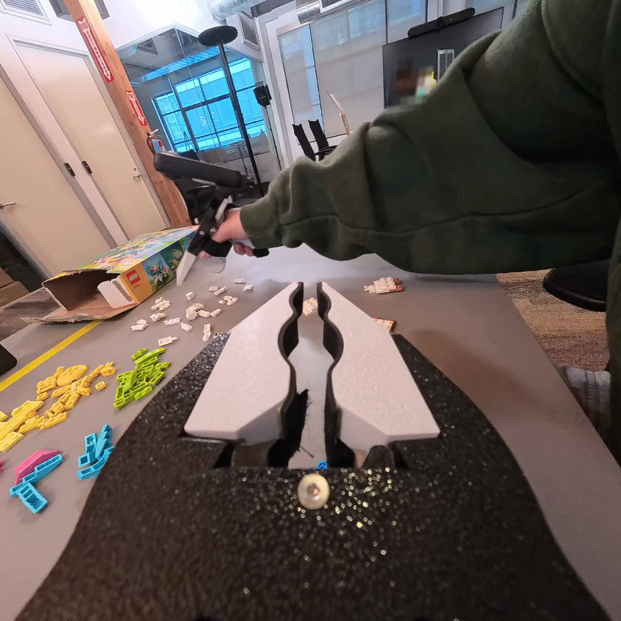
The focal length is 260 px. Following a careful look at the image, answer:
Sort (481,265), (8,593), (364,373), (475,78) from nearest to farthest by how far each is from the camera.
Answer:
(364,373), (8,593), (475,78), (481,265)

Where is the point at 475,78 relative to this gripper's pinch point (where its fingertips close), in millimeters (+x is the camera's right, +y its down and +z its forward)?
(147, -192, 80)

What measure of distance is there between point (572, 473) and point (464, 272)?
0.21 m

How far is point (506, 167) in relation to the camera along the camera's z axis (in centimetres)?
24.1

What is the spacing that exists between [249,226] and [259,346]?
311 mm

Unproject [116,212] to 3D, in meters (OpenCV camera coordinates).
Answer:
(-2.934, -1.483, 3.935)

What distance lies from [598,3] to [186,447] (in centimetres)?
32.5

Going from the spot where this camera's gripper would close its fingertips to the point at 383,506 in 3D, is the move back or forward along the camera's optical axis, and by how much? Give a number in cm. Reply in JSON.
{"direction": "back", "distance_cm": 10.4}

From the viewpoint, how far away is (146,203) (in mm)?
4429

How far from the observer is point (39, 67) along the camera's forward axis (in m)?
3.11

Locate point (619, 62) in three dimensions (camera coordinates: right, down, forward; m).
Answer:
(0.191, -0.153, 0.161)

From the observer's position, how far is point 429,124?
0.25m

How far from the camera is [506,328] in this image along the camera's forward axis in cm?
24.5

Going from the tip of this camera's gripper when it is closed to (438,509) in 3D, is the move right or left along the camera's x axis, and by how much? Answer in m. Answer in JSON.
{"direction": "right", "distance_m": 0.023}

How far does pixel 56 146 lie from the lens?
10.542 feet

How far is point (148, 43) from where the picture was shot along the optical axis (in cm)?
381.8

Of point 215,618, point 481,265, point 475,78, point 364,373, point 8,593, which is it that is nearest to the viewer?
point 215,618

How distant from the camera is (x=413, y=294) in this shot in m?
0.32

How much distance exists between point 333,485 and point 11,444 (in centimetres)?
35.2

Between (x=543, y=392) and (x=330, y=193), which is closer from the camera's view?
(x=543, y=392)

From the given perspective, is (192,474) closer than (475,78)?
Yes

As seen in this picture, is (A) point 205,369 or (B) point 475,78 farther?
(B) point 475,78

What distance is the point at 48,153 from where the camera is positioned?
125.72 inches

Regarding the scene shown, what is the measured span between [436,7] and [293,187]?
22.243 ft

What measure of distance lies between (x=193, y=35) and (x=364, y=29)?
10.916 feet

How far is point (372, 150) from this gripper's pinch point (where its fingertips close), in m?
0.21

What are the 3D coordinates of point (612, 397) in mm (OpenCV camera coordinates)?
(211, 61, 182)
